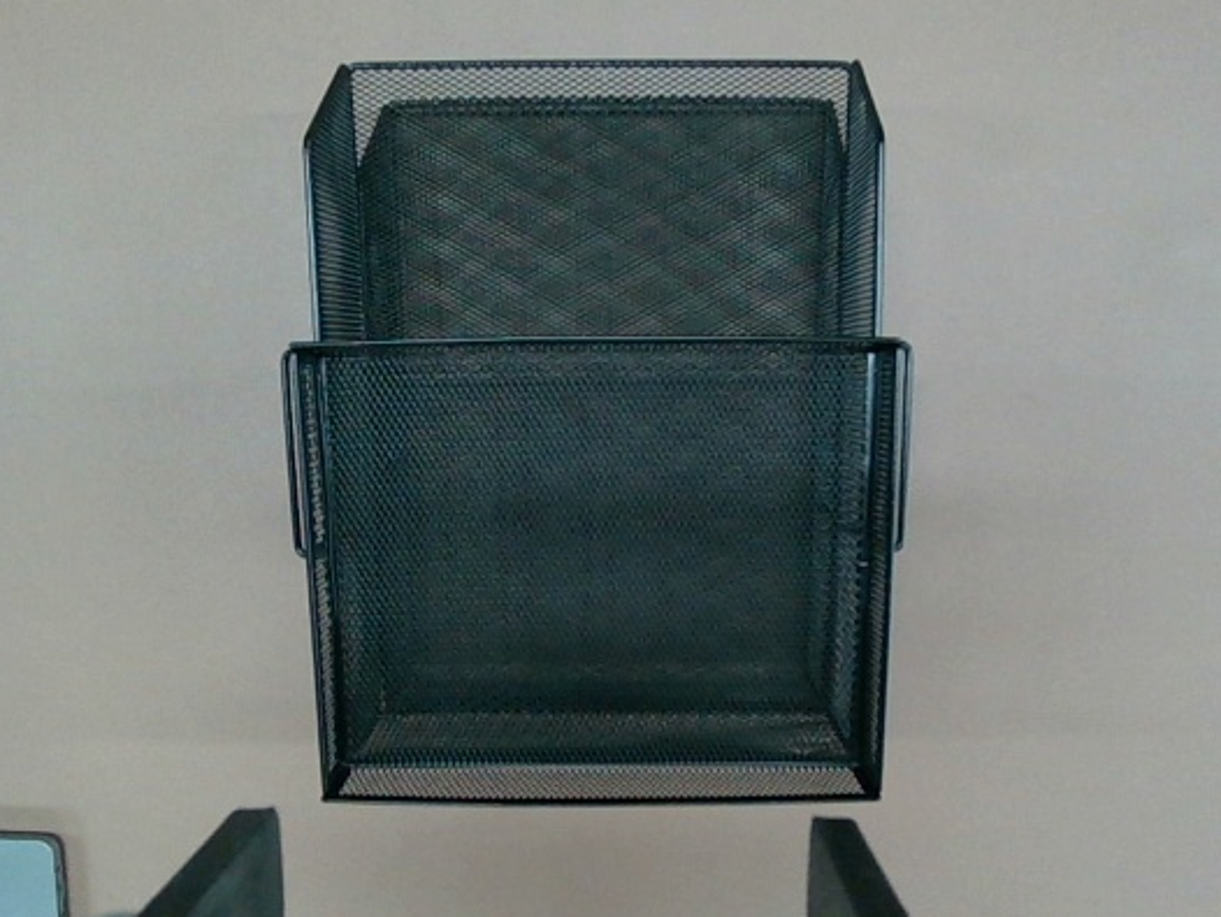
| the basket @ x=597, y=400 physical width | 26.1 cm |
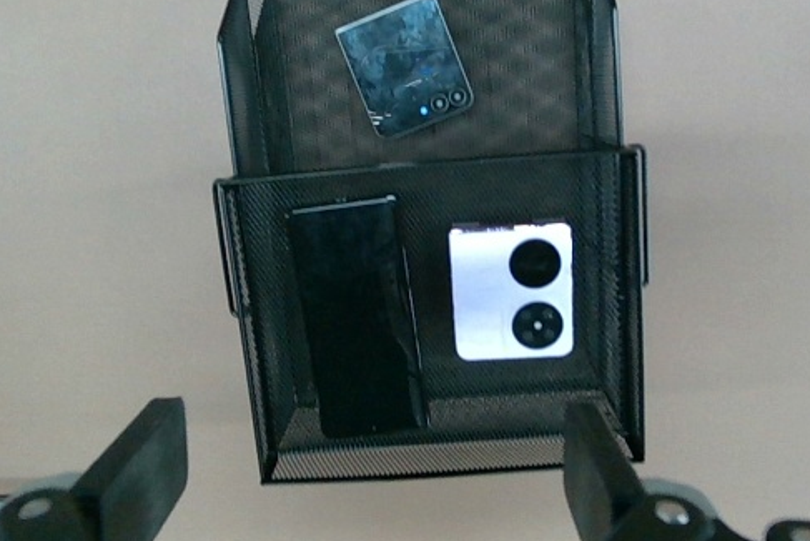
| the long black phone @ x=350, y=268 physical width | 7.0 cm |
